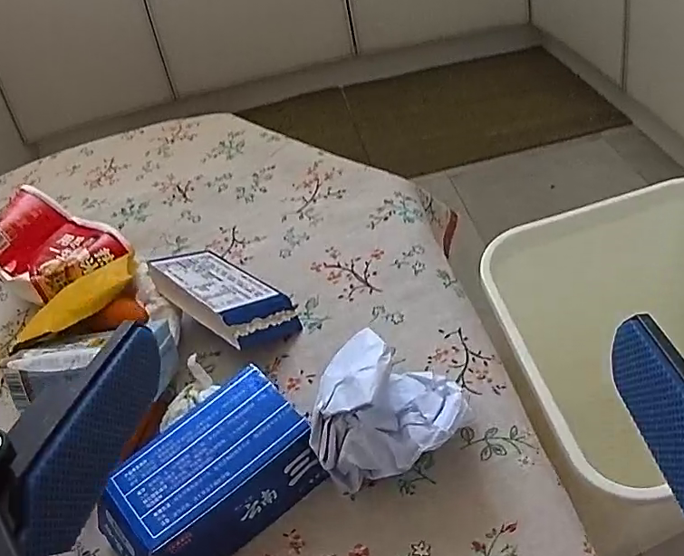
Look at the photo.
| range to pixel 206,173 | 533 millimetres |
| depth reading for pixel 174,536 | 234 millimetres |
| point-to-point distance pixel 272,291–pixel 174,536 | 185 millimetres |
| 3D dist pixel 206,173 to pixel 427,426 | 362 millimetres |
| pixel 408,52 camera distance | 1139 millimetres |
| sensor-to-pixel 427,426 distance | 269 millimetres |
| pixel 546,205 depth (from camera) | 799 millimetres |
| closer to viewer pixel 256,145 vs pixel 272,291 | Pixel 272,291 |
